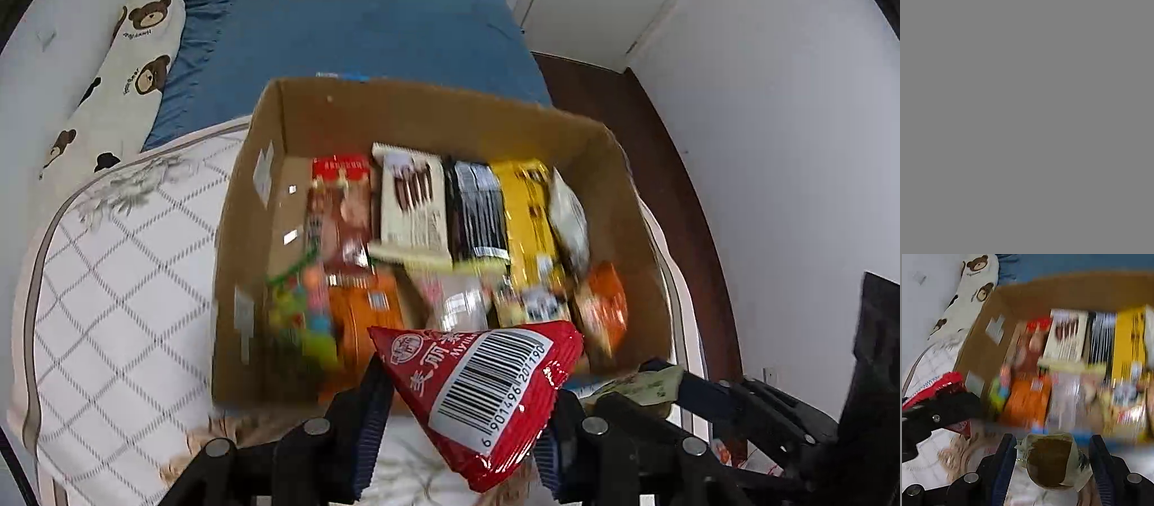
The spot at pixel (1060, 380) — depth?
26.2 centimeters
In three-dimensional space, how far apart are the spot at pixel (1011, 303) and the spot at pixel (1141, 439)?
31.7 centimeters
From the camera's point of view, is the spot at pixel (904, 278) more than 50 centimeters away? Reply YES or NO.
YES
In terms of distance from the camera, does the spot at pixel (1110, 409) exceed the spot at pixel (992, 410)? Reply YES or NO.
NO
